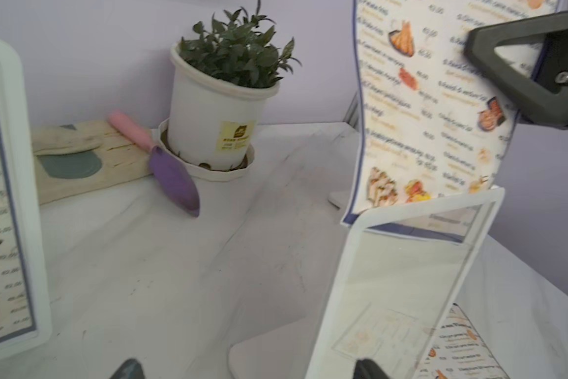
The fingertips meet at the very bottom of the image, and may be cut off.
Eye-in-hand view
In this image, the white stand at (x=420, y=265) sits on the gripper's right.
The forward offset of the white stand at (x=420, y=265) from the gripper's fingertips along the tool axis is 12.2 cm.
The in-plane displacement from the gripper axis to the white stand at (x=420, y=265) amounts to 11.7 cm to the right and 6.0 cm down.
